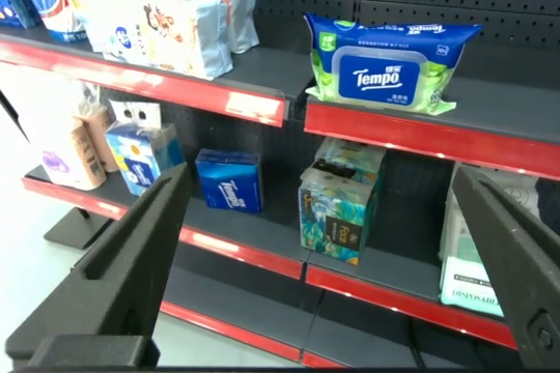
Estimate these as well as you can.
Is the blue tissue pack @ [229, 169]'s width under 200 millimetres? Yep.
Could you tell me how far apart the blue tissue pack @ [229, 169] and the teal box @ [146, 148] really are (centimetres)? Just about 19.8 centimetres.
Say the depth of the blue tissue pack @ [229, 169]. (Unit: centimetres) Depth: 77.3 centimetres.
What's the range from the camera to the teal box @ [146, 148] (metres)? Roughly 0.776 metres.
